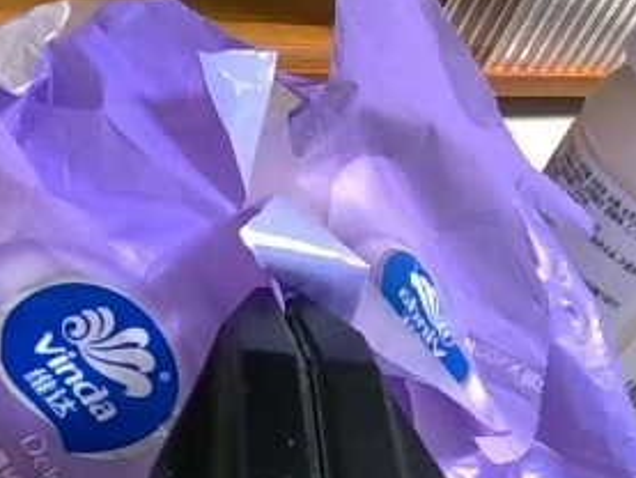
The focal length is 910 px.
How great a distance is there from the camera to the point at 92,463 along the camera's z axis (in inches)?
4.01

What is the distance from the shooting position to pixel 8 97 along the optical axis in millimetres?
130

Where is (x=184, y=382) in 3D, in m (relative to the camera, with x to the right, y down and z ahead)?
(-0.016, 0.017, 0.107)

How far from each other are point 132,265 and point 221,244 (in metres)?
0.012

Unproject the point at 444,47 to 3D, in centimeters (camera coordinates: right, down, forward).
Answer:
(1.8, -2.8, 13.7)

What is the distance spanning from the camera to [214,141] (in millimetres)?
124

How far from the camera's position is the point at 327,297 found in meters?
0.116

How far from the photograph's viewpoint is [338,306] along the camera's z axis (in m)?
0.117

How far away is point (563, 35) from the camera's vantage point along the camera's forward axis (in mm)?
314

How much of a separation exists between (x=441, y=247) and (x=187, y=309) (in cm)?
3.8

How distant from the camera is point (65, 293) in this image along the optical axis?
0.352ft

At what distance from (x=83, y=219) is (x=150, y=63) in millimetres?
31

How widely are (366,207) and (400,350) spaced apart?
20 mm

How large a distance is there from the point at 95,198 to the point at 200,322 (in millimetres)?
24

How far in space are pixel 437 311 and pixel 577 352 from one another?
27 mm

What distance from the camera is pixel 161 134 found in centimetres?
12.6

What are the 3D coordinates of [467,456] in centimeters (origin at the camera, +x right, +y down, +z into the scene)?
(1.9, 2.8, 12.1)

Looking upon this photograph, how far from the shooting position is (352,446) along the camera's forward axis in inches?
3.10
